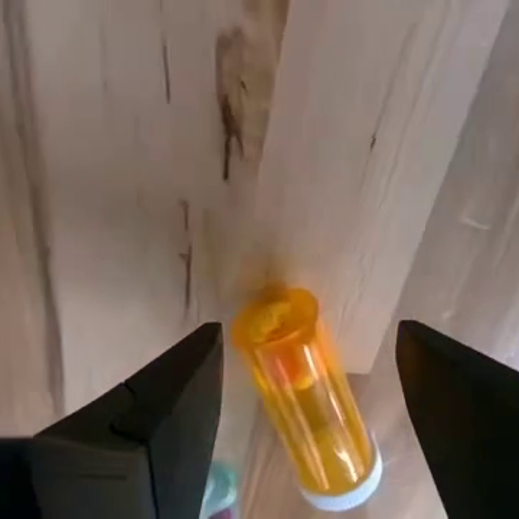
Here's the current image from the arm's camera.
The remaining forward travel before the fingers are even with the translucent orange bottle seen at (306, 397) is 0.5 cm.
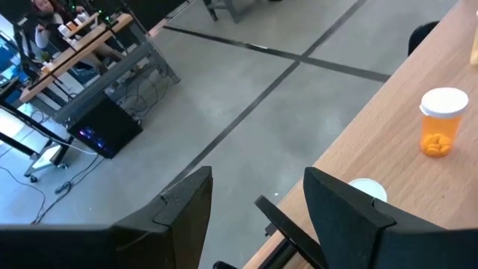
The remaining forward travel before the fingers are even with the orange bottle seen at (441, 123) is 7.8 cm.
